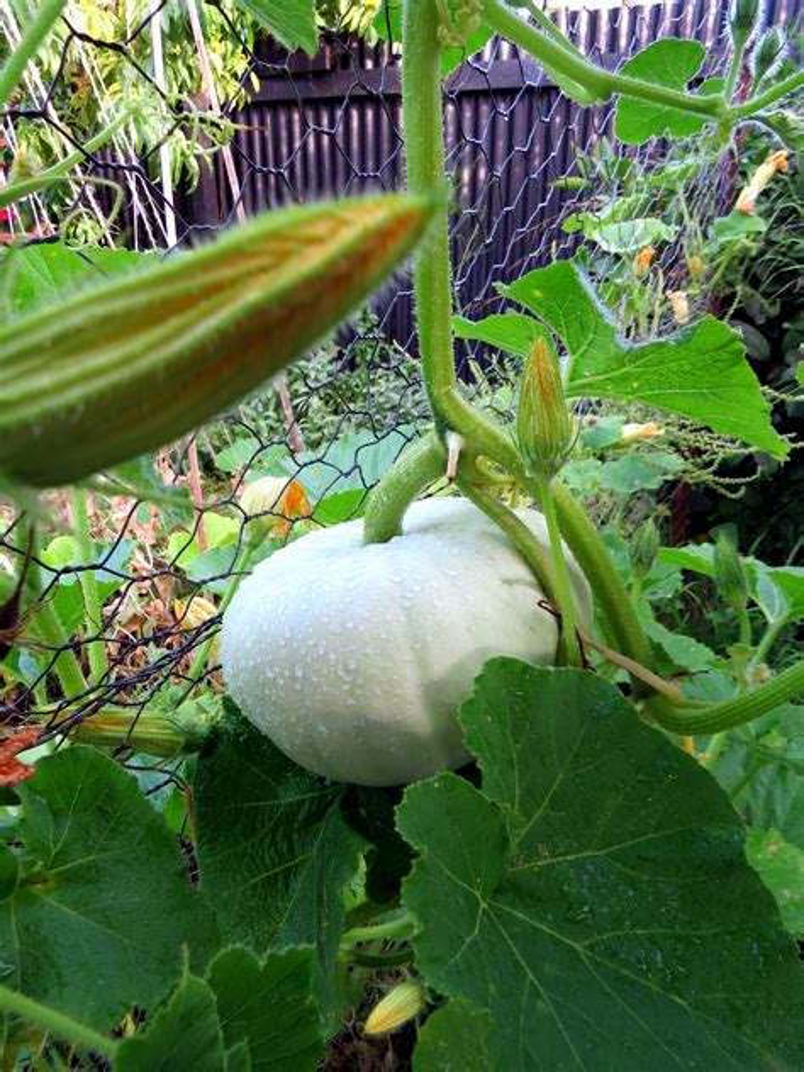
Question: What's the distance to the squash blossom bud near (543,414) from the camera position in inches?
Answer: 24.7

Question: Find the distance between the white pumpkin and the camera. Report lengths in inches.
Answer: 25.7

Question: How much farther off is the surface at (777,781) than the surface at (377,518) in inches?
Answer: 7.8

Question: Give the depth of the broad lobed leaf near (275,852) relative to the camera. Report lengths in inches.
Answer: 28.9

